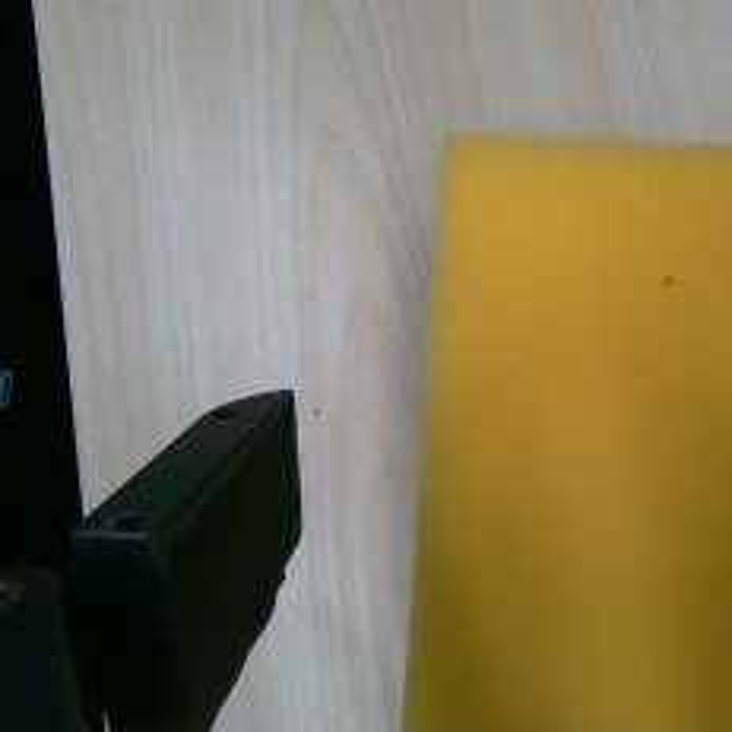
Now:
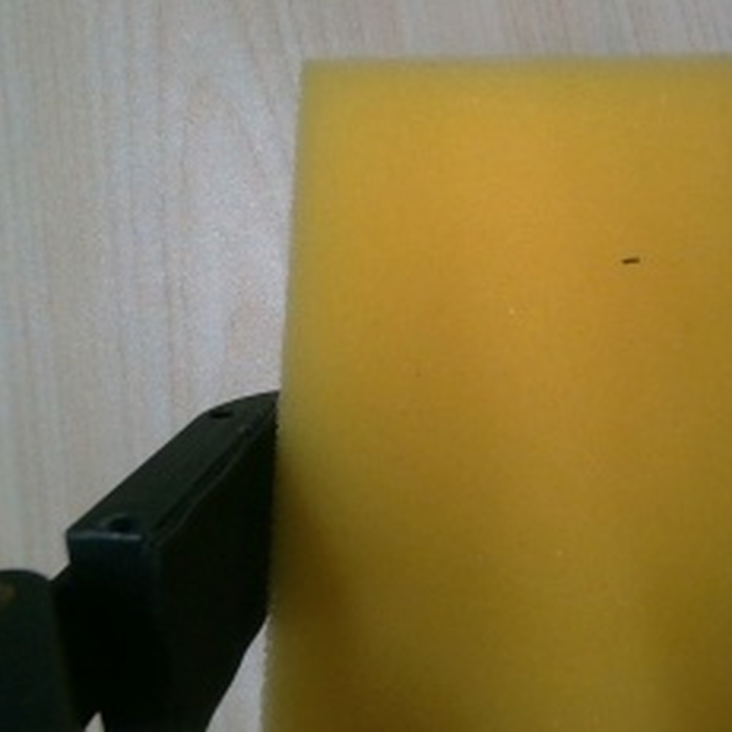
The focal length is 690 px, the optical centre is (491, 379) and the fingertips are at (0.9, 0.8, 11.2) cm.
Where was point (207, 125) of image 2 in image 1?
[332, 167]
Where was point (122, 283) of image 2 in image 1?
[263, 291]
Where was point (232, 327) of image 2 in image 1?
[350, 328]
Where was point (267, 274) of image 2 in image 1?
[379, 286]
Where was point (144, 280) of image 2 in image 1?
[281, 289]
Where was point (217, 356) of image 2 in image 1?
[337, 350]
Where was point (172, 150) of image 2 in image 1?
[304, 185]
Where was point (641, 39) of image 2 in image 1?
[665, 116]
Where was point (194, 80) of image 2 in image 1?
[323, 131]
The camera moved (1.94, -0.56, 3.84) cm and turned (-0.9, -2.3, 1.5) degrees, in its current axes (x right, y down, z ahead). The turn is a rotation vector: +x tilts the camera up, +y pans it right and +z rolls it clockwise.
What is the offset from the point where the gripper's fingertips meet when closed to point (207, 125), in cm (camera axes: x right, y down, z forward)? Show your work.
Same point in image 1: (332, 167)
Lens distortion: small
With the camera's turn undone = (332, 167) rotated by (0.9, 2.3, -1.5) degrees = (355, 161)
Parallax in x = 355 - 207 = 148 px
Pixels from centre = 355 - 491 = -136 px
Depth = (focal length × move right - pixels from centre × move ahead) / parallax = (690 × 1.94 - (-136) × 3.84) / 148 = (1338.6 - (-522.24)) / 148 = 1860.84 / 148 = 12.6 cm
Right of the camera = (x - centre x) × depth / focal length = (207 - 491) × 12.6 / 690 = -5.2 cm
Down from the camera = (y - centre y) × depth / focal length = (125 - 379) × 12.6 / 690 = -4.6 cm
Offset = (right, down, depth) - fingertips = (-5.2, -4.6, 12.6) - (0.9, 0.8, 11.2) = (-6.1, -5.4, 1.4) cm
If I closed now, would that point be between the fingertips? no
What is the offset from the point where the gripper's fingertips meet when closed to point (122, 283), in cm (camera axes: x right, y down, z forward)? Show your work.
Same point in image 1: (263, 291)
Lens distortion: small
With the camera's turn undone = (263, 291) rotated by (0.9, 2.3, -1.5) degrees = (291, 287)
Parallax in x = 291 - 122 = 169 px
Pixels from centre = 291 - 491 = -200 px
Depth = (focal length × move right - pixels from centre × move ahead) / parallax = (690 × 1.94 - (-200) × 3.84) / 169 = (1338.6 - (-768)) / 169 = 2106.6 / 169 = 12.5 cm
Right of the camera = (x - centre x) × depth / focal length = (122 - 491) × 12.5 / 690 = -6.7 cm
Down from the camera = (y - centre y) × depth / focal length = (283 - 379) × 12.5 / 690 = -1.7 cm
Offset = (right, down, depth) - fingertips = (-6.7, -1.7, 12.5) - (0.9, 0.8, 11.2) = (-7.6, -2.5, 1.3) cm
If I closed now, would that point be between the fingertips? no
